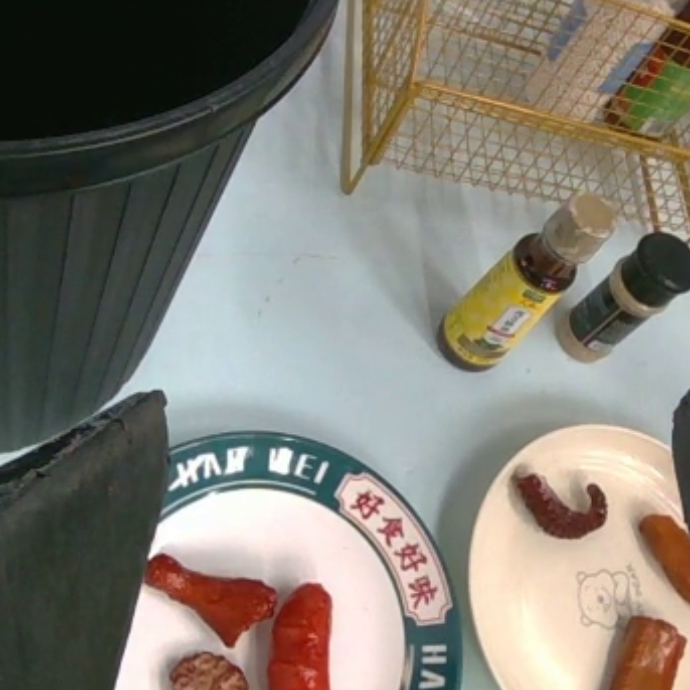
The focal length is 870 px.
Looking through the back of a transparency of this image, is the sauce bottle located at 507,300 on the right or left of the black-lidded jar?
right
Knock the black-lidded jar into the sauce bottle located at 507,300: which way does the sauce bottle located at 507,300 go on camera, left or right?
left
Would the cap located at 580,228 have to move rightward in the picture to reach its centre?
no
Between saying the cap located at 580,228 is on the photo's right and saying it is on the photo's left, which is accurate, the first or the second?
the first
